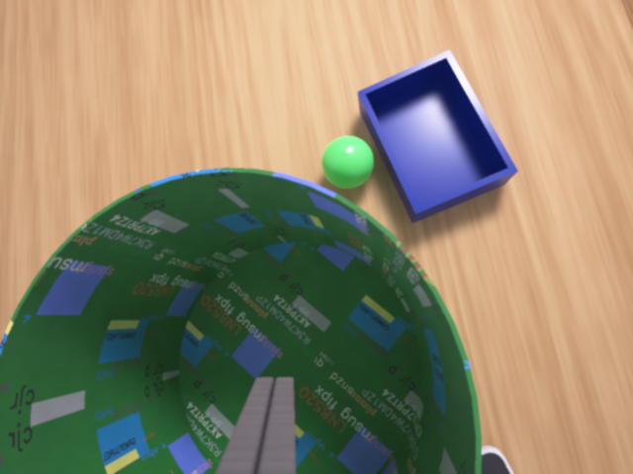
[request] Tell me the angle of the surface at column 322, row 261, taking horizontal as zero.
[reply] 0°
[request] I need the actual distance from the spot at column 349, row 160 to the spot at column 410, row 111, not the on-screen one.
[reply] 80 mm
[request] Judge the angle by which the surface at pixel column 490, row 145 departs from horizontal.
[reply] 89°
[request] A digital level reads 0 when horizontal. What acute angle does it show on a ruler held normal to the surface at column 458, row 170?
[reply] 90°
